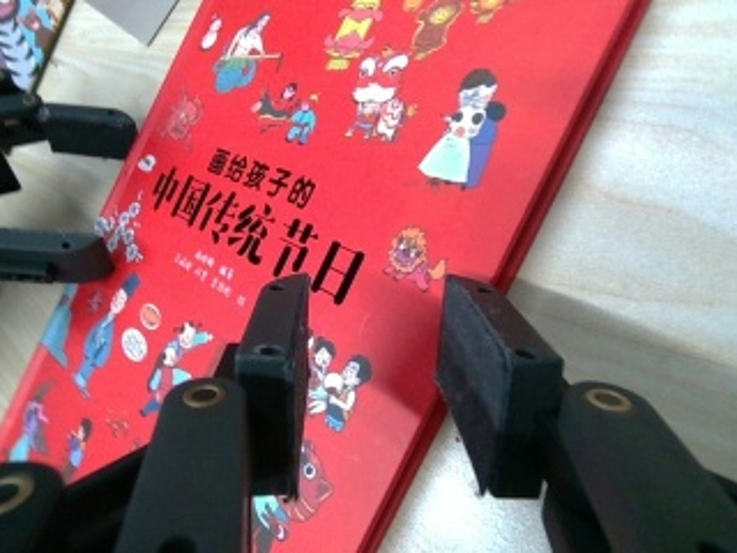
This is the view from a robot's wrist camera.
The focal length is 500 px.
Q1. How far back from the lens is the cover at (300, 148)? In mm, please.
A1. Depth: 163 mm.

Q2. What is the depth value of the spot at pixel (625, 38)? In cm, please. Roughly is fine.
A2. 11 cm.

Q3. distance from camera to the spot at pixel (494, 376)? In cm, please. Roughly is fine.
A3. Maybe 7 cm.

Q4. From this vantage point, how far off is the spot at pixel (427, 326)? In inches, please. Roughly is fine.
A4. The spot at pixel (427, 326) sits about 4 in away.

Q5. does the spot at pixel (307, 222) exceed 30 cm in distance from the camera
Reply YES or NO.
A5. NO

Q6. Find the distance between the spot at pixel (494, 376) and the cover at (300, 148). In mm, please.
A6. Approximately 112 mm.

